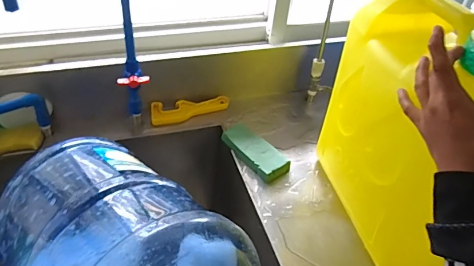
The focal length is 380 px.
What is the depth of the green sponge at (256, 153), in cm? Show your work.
Edges: (228, 128), (282, 175)
Real size across the view ~ 16.0 cm
Apparent size = sqrt((282 - 228)**2 + (175 - 128)**2) = 72 px
Depth = focal length * real size / apparent size = 380 * 16.0 / 72 = 84.4 cm
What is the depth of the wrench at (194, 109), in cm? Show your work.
Edges: (150, 114), (227, 107)
Real size across the view ~ 19.7 cm
Apparent size = sqrt((227 - 150)**2 + (114 - 107)**2) = 77 px
Depth = focal length * real size / apparent size = 380 * 19.7 / 77 = 97.2 cm
